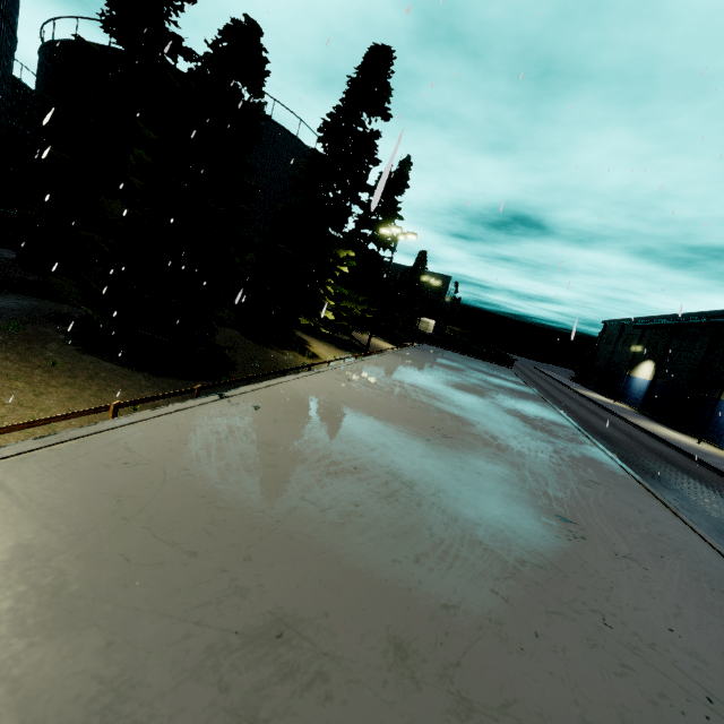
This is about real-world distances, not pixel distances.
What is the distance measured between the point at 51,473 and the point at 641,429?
48282 mm

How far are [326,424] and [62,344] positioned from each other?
13.2m

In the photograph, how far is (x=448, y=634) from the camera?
0.79m

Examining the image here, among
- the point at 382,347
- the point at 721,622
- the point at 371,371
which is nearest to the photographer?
the point at 721,622

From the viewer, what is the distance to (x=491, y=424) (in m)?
2.81

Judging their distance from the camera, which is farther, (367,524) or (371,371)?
(371,371)

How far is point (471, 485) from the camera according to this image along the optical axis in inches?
62.3

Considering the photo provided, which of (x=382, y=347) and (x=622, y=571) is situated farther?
(x=382, y=347)

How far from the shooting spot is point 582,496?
5.99 ft

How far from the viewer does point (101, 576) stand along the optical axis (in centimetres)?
70

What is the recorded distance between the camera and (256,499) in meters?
1.07

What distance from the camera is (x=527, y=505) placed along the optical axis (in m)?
1.54

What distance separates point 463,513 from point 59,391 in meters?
11.2

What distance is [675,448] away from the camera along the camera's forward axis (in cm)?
3180

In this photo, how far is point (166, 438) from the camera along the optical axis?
1.28 metres

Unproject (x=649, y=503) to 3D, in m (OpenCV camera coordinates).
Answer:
(1.58, 0.78, 1.99)

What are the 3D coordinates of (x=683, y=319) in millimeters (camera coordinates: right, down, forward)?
(48204, -6354, 54219)

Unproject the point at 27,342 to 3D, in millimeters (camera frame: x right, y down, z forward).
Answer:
(-9804, -581, 10617)

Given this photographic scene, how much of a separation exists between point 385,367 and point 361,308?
26.9 metres

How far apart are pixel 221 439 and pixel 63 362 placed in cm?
1212

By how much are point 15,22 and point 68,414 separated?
15.7 m

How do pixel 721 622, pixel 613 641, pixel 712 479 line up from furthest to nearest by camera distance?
pixel 712 479 > pixel 721 622 > pixel 613 641

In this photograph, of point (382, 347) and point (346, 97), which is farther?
point (382, 347)
